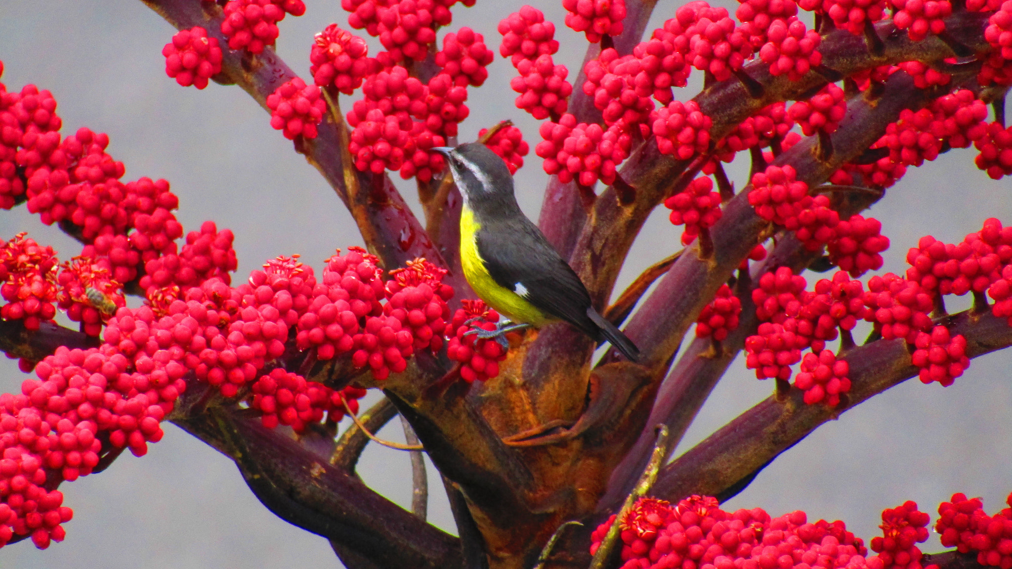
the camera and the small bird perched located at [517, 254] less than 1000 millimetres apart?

Yes

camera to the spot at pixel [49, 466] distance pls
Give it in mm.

Estimated at 424 millimetres.

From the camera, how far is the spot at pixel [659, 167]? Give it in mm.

It's 534 millimetres away.

